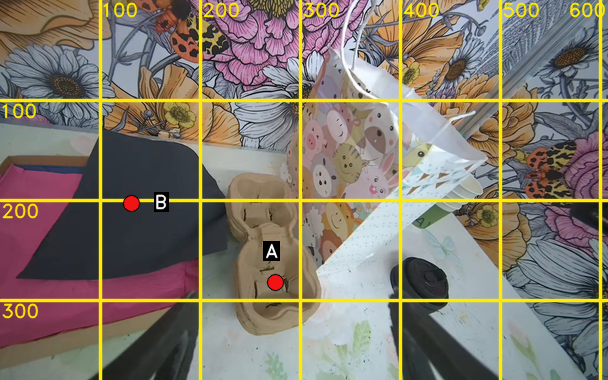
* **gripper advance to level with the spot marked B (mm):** 184
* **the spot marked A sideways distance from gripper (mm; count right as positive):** -28
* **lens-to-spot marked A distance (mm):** 304
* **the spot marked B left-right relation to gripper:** left
